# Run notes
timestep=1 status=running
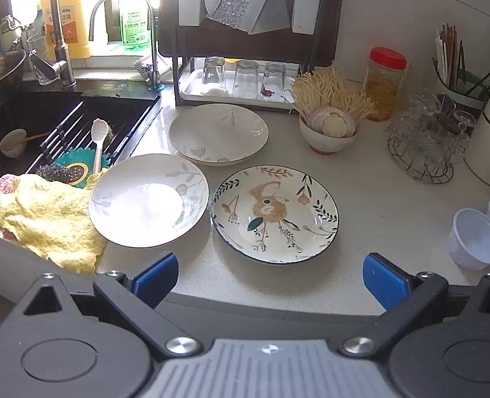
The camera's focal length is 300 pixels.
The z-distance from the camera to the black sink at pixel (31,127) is 809 millimeters.
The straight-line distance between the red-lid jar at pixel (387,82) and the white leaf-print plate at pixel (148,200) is 573 millimeters.
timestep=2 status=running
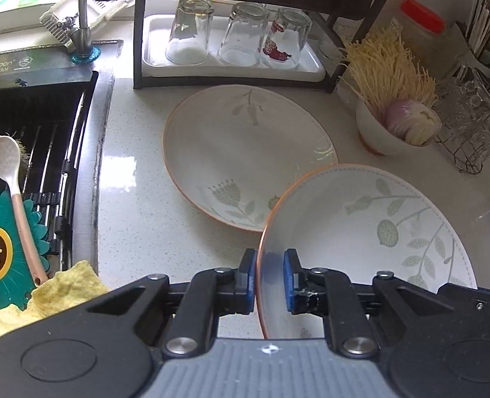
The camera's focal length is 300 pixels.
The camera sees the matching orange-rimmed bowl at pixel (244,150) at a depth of 334 millimeters.
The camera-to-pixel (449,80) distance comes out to 429 millimeters.
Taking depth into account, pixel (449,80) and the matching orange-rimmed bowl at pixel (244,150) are 418 millimeters apart.
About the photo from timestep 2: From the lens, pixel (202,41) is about 387 millimeters away.
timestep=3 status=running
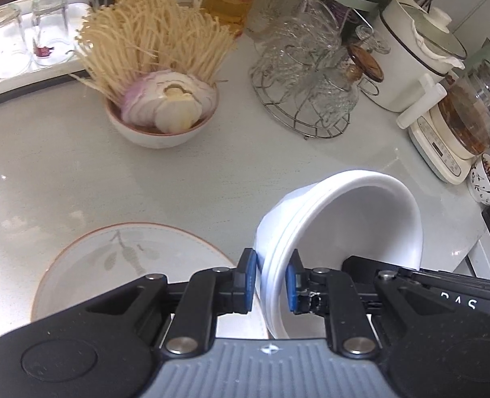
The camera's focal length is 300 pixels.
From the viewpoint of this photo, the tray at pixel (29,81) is 274 millimeters away.
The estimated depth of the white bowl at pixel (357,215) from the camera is 194 millimeters.
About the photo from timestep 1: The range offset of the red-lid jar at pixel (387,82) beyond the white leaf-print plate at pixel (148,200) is 146 millimeters.
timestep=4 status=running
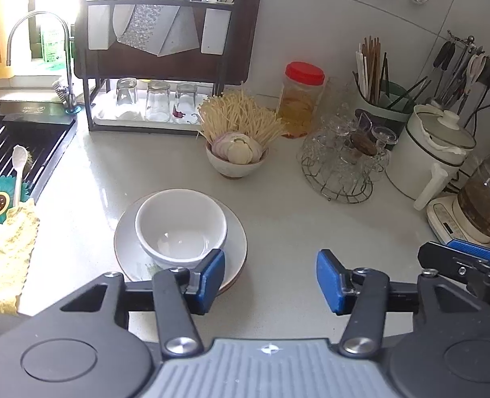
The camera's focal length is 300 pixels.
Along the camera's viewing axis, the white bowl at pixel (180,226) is 442 millimeters out.
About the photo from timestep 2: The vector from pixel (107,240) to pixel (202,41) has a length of 301 millimeters.
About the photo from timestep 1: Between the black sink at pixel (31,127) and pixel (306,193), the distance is 920 millimeters.
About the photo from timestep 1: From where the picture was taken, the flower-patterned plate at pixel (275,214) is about 454 millimeters away.
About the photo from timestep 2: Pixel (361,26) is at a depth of 332 millimeters.
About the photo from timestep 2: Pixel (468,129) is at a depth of 383 millimeters.
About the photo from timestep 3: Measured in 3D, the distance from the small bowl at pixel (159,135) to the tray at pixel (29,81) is 207 millimeters.
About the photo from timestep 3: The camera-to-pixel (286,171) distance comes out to 370 millimeters.
